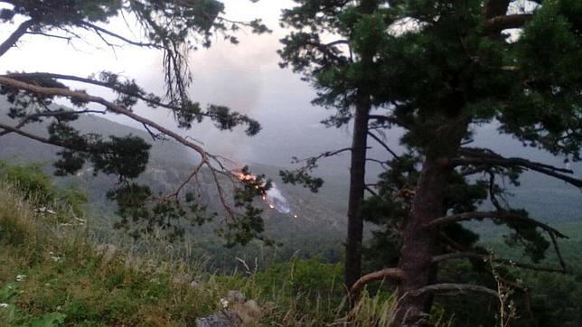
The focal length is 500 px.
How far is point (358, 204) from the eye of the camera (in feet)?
38.1

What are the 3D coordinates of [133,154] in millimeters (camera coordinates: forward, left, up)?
(9656, 3076, 185)

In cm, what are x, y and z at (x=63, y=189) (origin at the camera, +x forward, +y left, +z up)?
(1288, 592, -67)

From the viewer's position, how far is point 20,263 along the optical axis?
4266 millimetres

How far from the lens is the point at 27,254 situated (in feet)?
14.6

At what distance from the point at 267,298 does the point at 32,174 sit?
10.0m

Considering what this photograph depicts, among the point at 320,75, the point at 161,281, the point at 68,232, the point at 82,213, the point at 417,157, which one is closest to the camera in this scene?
the point at 161,281

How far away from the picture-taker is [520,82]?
4.82 meters

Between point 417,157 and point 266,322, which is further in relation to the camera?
point 417,157

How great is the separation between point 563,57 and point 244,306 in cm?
326

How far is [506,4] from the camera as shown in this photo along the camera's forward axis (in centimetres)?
681

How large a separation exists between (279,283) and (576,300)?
1327 inches

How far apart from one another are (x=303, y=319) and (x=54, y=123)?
898 cm

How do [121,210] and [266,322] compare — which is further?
[121,210]

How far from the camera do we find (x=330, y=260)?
52.4 m

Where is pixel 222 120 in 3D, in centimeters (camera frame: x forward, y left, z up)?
(929, 128, 81)

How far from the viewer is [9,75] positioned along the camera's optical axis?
27.1 feet

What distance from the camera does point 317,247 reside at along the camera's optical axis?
68750mm

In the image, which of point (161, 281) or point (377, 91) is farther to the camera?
point (377, 91)

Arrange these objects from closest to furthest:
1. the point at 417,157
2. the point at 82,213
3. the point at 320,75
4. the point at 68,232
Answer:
the point at 68,232, the point at 320,75, the point at 82,213, the point at 417,157

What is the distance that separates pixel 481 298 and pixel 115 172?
14099 mm

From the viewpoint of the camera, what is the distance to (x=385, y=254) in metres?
12.7

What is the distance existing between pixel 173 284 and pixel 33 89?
4.25 metres
